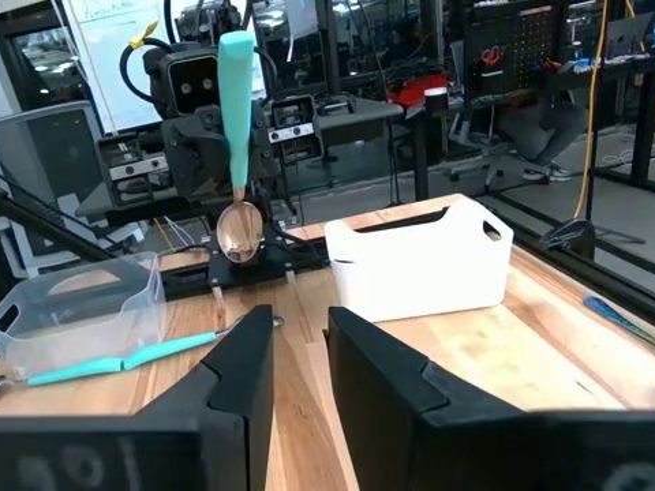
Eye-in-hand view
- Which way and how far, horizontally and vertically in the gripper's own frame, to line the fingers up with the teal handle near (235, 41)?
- Left by 2.6 centimetres, up by 7.5 centimetres.
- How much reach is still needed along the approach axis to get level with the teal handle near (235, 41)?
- 16.5 centimetres.
